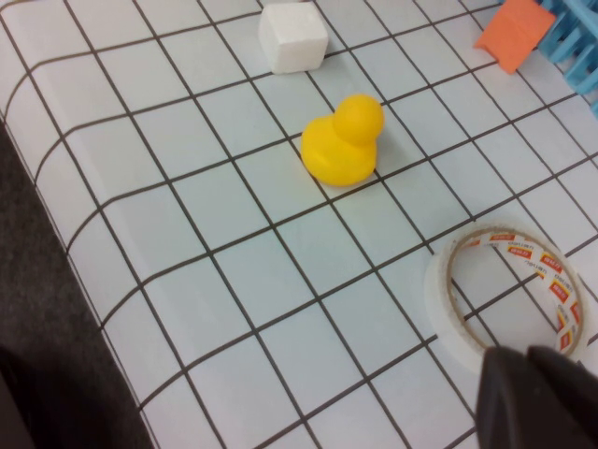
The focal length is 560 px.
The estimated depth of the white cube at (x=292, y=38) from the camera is 355 millimetres.
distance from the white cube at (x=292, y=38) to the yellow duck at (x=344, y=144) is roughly 82 millimetres
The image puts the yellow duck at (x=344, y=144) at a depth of 326 millimetres.
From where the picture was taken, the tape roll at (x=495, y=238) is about 337 millimetres away.
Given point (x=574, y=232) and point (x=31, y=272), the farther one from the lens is point (x=31, y=272).
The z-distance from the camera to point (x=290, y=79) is 374 millimetres.
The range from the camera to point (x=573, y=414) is 87 millimetres.
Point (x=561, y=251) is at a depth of 358 millimetres.
